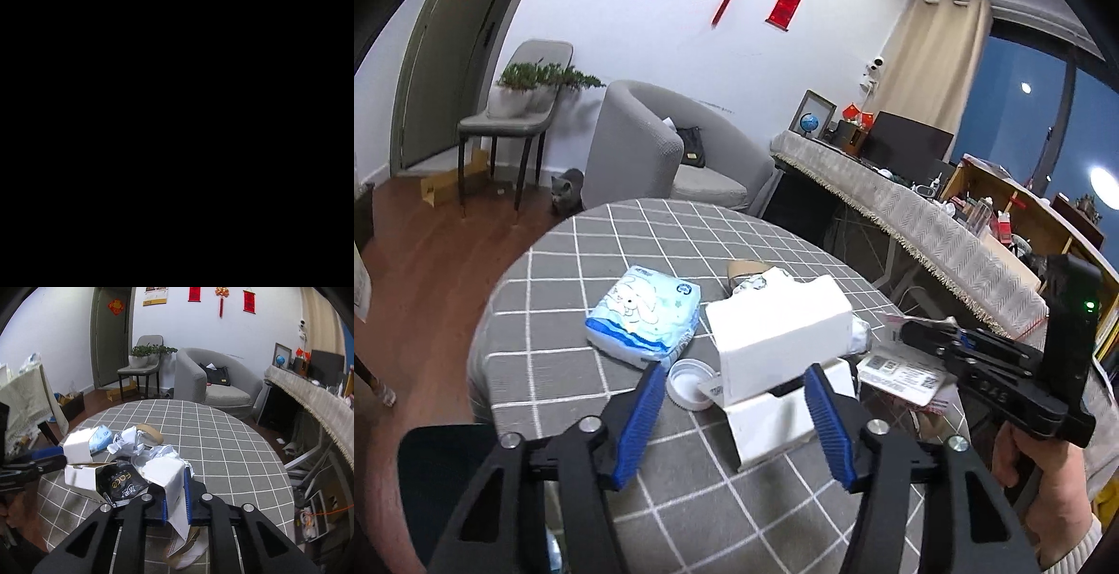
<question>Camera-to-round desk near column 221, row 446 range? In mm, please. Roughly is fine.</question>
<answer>Somewhere near 257mm.</answer>
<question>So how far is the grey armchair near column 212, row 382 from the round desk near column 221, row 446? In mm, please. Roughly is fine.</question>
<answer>It comes to 1099mm.</answer>
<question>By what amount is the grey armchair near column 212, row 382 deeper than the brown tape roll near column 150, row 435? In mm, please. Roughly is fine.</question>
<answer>Around 964mm, I think.</answer>
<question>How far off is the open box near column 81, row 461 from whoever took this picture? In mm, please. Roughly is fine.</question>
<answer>Close to 133mm.</answer>
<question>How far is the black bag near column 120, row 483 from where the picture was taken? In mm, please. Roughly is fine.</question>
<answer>155mm from the camera.</answer>
